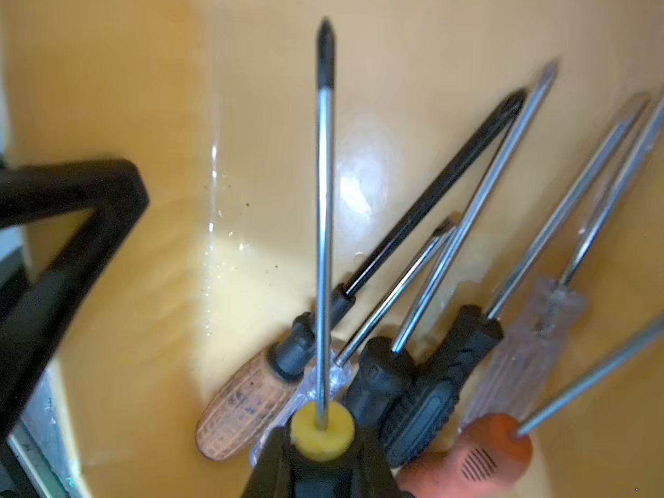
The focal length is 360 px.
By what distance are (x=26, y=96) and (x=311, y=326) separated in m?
0.112

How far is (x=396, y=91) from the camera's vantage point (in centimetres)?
12.1

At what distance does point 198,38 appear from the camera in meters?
0.125

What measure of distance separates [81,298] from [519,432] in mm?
146

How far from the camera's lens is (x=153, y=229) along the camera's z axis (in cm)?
13.1

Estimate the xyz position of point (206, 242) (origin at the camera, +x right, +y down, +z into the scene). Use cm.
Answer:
(-5.7, -0.3, 15.7)

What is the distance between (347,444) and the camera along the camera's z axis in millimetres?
77

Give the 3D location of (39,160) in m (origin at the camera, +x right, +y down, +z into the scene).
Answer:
(-0.079, -0.022, 0.091)

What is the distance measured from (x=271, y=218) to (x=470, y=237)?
0.251 ft

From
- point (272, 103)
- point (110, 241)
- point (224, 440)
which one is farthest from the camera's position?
point (224, 440)

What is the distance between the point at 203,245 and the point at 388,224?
0.082 meters

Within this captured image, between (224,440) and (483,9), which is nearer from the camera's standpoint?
(483,9)

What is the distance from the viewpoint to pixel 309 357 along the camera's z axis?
5.59 inches

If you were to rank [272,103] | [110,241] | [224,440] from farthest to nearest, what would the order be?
[224,440] > [272,103] > [110,241]

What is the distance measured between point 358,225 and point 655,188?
8.6 centimetres

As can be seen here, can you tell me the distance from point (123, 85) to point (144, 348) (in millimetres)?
93

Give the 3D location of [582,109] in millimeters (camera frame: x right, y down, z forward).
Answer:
(71, -37, 107)

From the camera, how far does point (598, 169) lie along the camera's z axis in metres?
0.109

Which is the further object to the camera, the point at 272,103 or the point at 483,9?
the point at 272,103

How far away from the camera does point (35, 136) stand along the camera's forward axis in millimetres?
88

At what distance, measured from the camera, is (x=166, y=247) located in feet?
0.457

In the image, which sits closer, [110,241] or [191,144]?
[110,241]

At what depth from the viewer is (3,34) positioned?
0.254 feet
